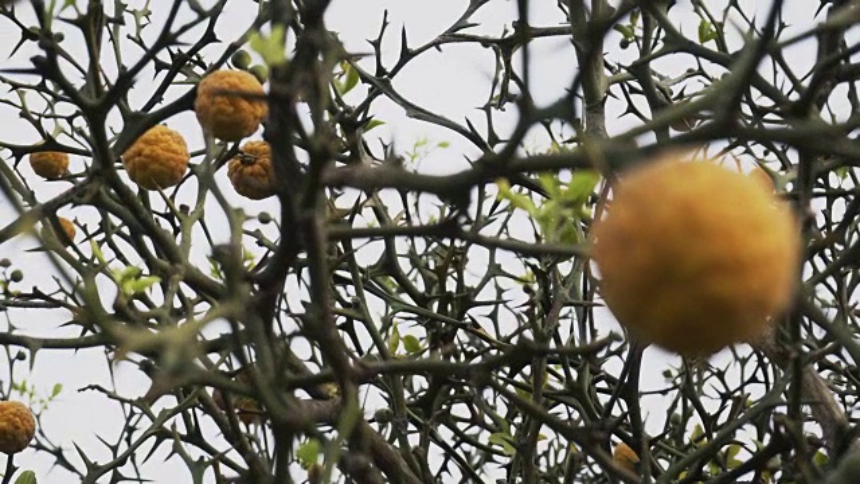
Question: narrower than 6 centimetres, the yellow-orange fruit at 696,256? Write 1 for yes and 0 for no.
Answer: 1

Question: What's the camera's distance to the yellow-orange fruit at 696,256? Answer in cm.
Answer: approximately 34.4 centimetres

